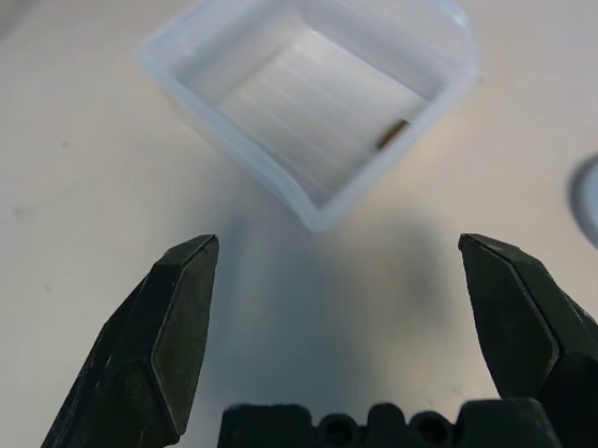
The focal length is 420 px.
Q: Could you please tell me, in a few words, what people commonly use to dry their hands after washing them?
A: A towel
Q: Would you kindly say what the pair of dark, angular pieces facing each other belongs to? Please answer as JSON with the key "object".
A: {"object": "gripper"}
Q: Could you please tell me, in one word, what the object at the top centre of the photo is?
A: Container
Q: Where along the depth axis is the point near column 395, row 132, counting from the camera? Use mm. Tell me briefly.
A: Close to 187 millimeters.
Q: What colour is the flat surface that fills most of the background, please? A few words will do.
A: Off-white
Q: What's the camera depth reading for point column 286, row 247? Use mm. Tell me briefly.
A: Its depth is about 171 millimeters.
